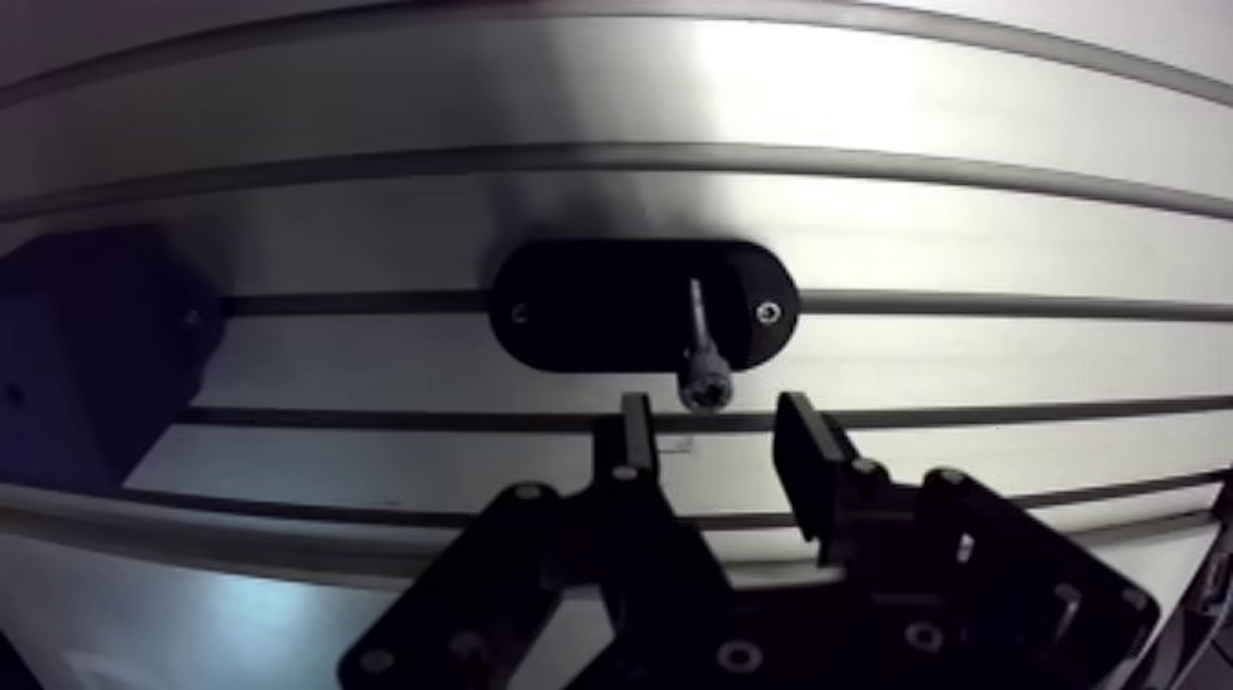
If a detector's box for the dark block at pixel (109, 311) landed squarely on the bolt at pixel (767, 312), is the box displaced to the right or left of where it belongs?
right
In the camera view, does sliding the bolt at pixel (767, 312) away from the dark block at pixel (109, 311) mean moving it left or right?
right
